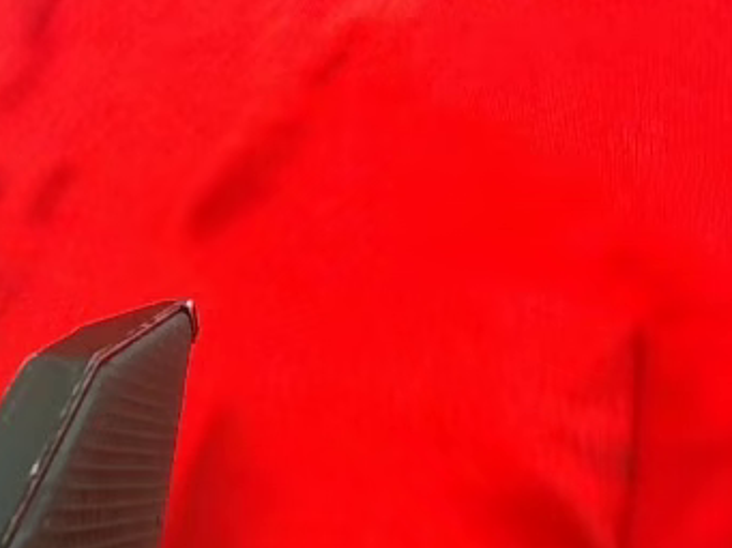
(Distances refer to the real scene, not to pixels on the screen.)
### How far are the spot at (353, 1) and the spot at (172, 439) from each other? Reply in plain English.
3.1 inches or so.

### distance from camera to the spot at (282, 364)? Reply in plain English.
It's about 4.7 inches away.

### From the camera, how far is the spot at (666, 112)? Reply in plain English.
It's 4.8 inches away.

### Quick check: how far is the spot at (522, 24) from the spot at (282, 364)? Reply in plain English.
The distance is about 2.6 inches.

### The spot at (666, 112) and the spot at (447, 46): distance? Reply in plain English.
I get 1.4 inches.

